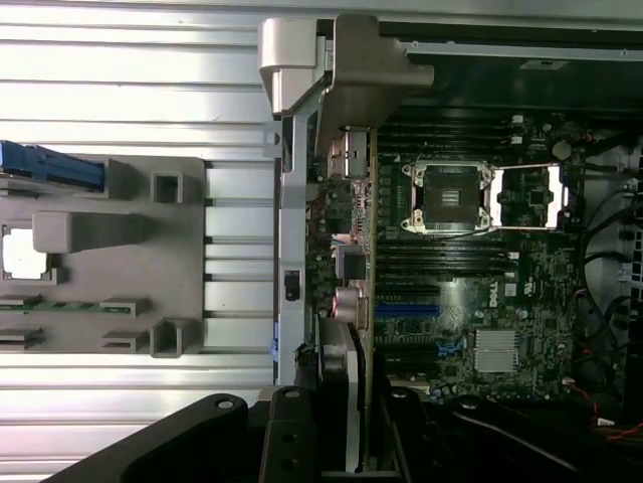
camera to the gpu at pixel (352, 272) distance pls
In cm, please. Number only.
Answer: 14.2
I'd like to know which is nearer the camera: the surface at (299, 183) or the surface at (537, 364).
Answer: surface at (299, 183)
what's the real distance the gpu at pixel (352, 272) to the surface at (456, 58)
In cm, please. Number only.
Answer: 19.4
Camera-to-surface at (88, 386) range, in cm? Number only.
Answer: 42.5
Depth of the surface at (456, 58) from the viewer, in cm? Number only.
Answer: 26.0
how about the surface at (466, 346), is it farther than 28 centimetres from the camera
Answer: Yes.
